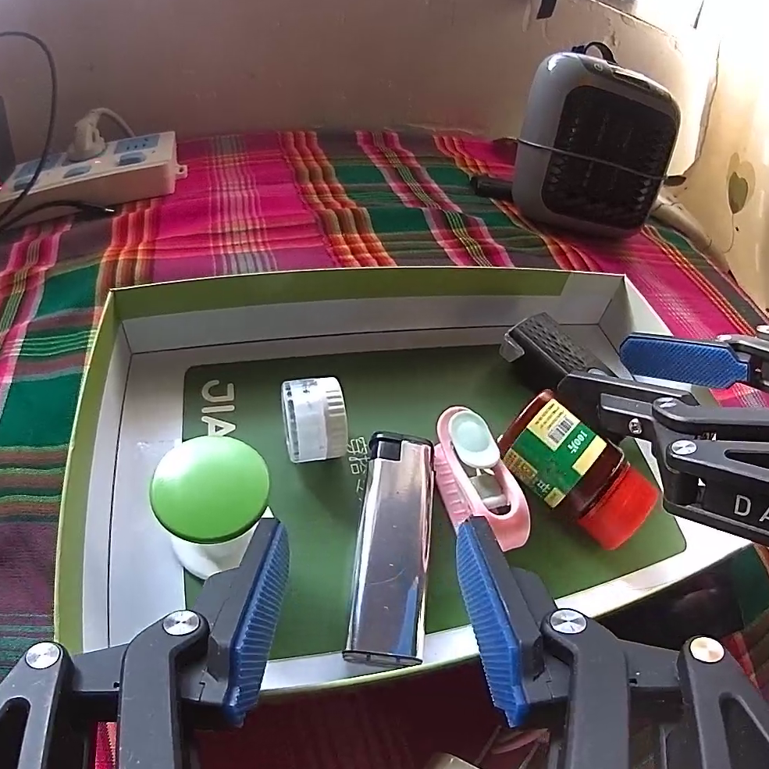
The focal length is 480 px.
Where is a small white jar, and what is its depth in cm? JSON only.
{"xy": [314, 415], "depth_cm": 14.9}
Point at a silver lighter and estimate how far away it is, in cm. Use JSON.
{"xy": [390, 556], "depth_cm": 13.7}
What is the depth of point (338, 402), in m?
0.152
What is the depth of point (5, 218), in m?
0.242
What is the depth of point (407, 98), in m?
0.389
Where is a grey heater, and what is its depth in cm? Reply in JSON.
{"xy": [597, 150], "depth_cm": 26.5}
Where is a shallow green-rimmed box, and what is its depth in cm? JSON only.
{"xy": [113, 423], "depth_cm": 15.8}
